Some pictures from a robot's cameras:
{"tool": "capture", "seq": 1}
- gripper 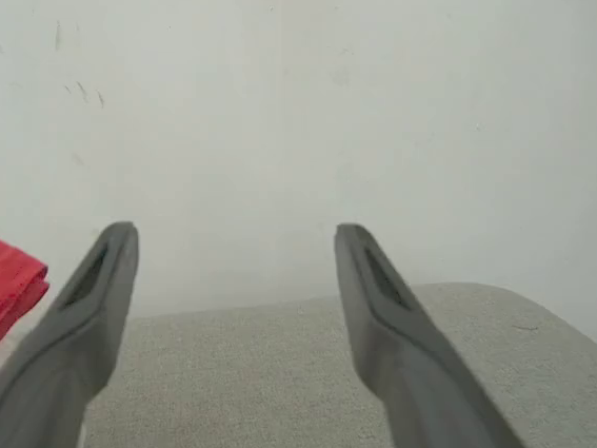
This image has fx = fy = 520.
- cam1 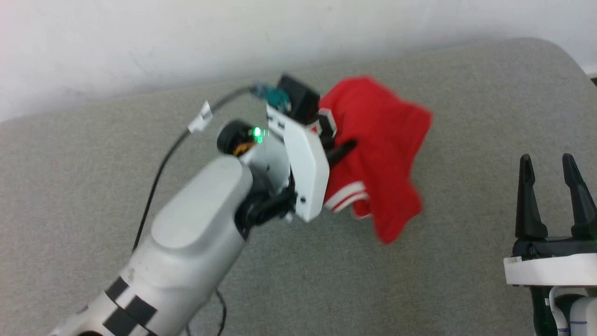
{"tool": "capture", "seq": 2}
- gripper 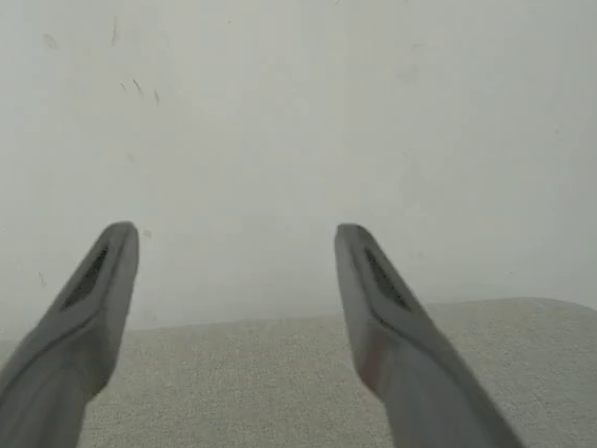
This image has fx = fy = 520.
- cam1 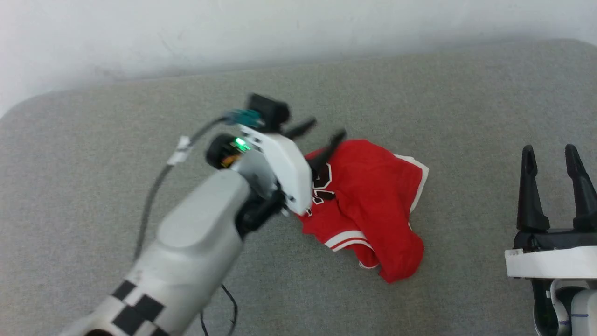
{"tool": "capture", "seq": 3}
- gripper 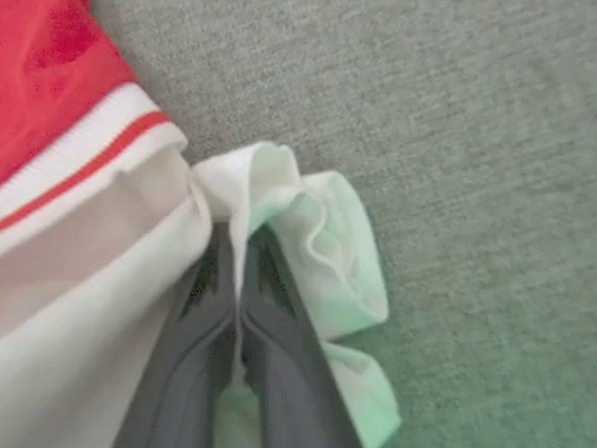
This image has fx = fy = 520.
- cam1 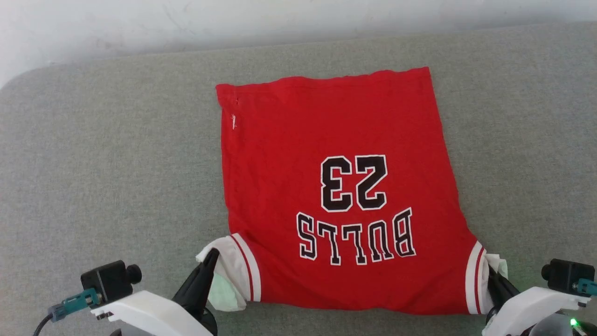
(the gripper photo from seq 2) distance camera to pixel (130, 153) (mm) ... 528
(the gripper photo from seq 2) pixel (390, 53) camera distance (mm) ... 534
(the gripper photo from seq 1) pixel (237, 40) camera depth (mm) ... 534
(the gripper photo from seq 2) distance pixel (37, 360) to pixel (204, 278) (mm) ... 529
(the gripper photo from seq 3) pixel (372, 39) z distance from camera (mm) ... 102
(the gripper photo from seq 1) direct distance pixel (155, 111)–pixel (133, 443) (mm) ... 335
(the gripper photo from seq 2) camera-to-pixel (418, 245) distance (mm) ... 623
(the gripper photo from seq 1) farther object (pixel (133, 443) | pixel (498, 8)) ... pixel (498, 8)
